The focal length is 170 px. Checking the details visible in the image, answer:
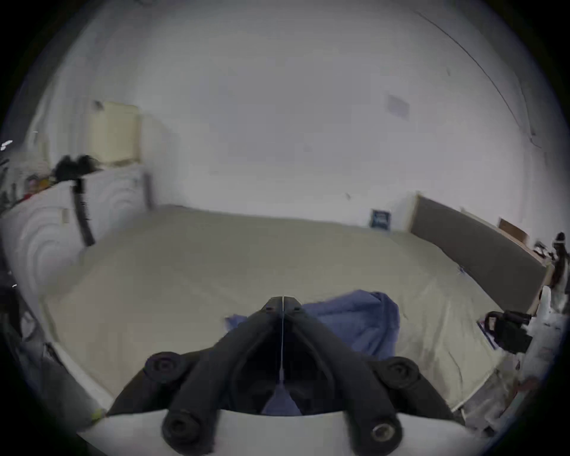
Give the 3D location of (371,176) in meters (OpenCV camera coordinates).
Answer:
(0.628, -0.381, 1.087)

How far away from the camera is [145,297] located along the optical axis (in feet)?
1.133

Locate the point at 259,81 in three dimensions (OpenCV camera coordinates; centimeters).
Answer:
(-17.9, -100.4, 84.8)

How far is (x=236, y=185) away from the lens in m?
1.128

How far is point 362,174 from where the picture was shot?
1085 mm

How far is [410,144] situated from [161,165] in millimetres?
1983

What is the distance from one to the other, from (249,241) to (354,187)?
0.832 metres

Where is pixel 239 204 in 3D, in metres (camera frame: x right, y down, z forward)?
(-0.333, -0.172, 1.176)

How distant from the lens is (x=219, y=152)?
3.416ft

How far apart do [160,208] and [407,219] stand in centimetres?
198.0

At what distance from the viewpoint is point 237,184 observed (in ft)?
3.688

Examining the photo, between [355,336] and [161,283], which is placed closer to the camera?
[355,336]

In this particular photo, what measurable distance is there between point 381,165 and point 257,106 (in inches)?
37.97

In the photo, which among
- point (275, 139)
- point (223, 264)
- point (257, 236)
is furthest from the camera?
point (275, 139)

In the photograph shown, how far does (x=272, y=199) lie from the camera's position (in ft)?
3.808

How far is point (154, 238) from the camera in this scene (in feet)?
2.144

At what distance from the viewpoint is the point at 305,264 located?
636 mm

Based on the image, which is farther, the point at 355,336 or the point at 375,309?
the point at 375,309

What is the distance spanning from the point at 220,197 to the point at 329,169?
80.0cm

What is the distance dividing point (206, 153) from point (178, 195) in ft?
1.344

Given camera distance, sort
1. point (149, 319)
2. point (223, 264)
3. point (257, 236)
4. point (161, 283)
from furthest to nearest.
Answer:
point (257, 236), point (223, 264), point (161, 283), point (149, 319)

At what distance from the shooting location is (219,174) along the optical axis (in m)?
1.097

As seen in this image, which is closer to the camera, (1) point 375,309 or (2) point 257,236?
(1) point 375,309
